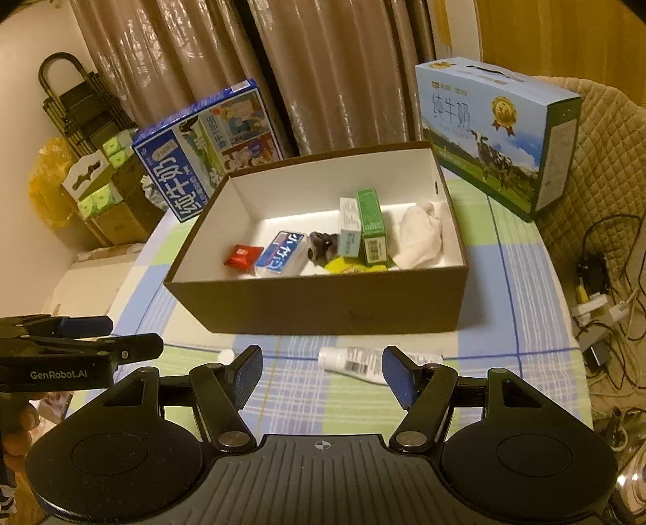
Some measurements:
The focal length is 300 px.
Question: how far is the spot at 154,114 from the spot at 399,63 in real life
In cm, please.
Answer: 144.4 cm

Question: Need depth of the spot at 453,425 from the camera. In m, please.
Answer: 0.247 m

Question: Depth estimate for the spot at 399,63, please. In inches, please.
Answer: 41.0 in

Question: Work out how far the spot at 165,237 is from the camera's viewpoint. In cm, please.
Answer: 63.0 cm

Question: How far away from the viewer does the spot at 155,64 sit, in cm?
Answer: 117.8 cm

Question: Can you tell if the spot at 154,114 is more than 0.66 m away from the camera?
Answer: yep

